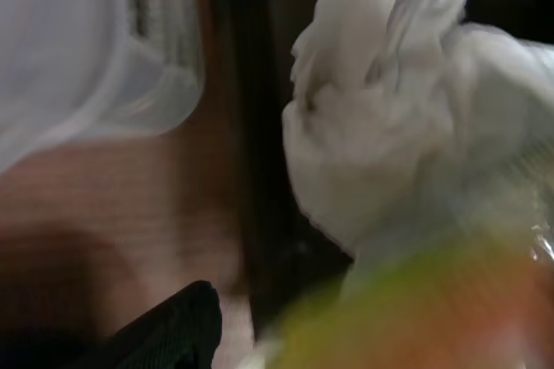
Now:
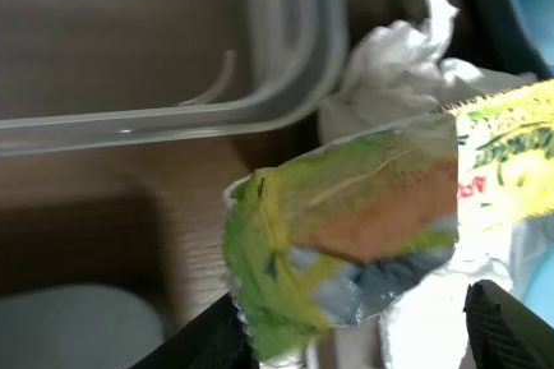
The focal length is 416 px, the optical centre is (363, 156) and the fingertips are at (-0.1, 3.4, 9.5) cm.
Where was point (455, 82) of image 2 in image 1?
[477, 70]
